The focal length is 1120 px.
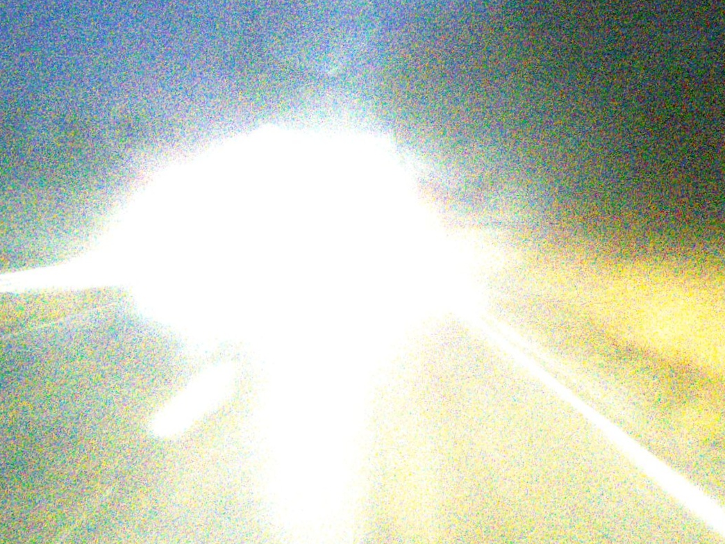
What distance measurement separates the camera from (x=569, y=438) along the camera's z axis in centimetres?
843

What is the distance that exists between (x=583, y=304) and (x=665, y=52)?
987cm

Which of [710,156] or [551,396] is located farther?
[710,156]

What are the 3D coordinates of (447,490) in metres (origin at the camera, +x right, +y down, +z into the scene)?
(0.51, 1.25, 6.78)

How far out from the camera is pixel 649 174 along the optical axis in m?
27.8

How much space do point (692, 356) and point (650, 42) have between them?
16.5 meters

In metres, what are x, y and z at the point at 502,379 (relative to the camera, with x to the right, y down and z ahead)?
(1.47, 1.07, 11.79)

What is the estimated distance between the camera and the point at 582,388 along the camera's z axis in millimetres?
10811

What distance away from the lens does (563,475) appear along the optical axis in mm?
7167

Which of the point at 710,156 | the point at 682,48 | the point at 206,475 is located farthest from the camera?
the point at 682,48

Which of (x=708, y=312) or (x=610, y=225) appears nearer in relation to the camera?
(x=708, y=312)

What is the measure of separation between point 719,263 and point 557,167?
26.1 meters

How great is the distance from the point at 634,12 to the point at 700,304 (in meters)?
15.6

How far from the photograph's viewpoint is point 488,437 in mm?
8349

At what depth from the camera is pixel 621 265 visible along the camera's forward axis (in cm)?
2059

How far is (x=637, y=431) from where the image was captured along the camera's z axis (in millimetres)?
8531

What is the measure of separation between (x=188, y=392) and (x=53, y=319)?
10.3 meters

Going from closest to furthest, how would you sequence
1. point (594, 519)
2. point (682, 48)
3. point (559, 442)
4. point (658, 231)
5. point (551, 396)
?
point (594, 519), point (559, 442), point (551, 396), point (658, 231), point (682, 48)

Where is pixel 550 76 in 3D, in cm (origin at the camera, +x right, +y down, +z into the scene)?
(649, -643, 3831)

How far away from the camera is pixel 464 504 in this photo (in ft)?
21.4

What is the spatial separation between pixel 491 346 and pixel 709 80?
11145 millimetres

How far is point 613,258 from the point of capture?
74.2 ft

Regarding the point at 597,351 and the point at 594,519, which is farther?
the point at 597,351
